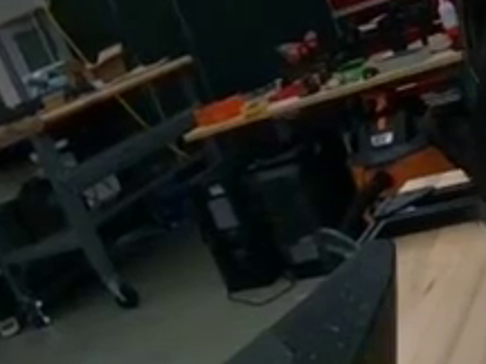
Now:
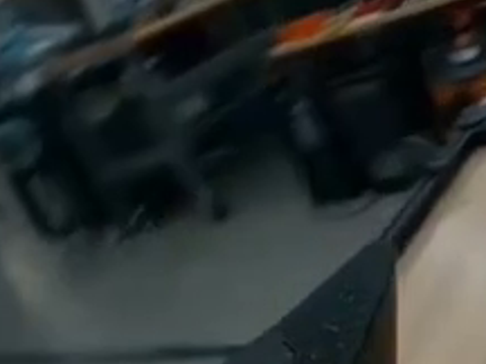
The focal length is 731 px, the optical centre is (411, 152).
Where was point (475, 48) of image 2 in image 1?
[392, 132]
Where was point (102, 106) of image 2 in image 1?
[4, 190]
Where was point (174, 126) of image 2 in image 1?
[84, 210]
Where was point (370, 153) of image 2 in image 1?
[289, 237]
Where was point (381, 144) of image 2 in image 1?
[300, 228]
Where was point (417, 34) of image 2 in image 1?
[335, 118]
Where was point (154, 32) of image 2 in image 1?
[64, 114]
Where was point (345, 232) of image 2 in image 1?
[261, 319]
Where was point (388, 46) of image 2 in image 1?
[306, 129]
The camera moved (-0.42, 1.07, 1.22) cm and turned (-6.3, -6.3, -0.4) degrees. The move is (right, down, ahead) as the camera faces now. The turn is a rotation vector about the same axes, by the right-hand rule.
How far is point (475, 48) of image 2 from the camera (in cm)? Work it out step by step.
Same point in image 1: (392, 132)
Lens distortion: small
Corrected for the turn = (392, 132) rotated by (6.3, 6.3, 0.4) degrees = (473, 51)
Shift in y = 51 - 48 = 3 px, too small to triangulate
Depth by eye ~ 296.2 cm
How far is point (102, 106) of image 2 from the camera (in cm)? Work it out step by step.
Same point in image 1: (4, 190)
Lens distortion: small
Corrected for the turn = (4, 190) rotated by (6.3, 6.3, 0.4) degrees = (103, 107)
Shift in x = 103 - 102 = 1 px, too small to triangulate
Depth by eye ~ 379.0 cm
